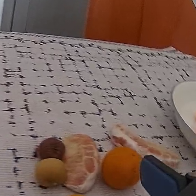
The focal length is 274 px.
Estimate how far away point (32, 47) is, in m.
0.470
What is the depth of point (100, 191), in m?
0.242
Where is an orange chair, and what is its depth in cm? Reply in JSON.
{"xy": [142, 7], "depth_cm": 84.9}
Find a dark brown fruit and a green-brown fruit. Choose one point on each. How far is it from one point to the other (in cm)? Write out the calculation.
Dark brown fruit: pixel (51, 148), depth ~ 25.1 cm
Green-brown fruit: pixel (51, 172), depth ~ 22.8 cm
Offset across the image ~ 1.7 cm
Depth offset = 25.1 - 22.8 = 2.3 cm
Total distance = sqrt(offset across the image**2 + depth offset**2) = sqrt(1.7**2 + 2.3**2) = 2.9 cm
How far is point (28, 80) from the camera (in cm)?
37.5
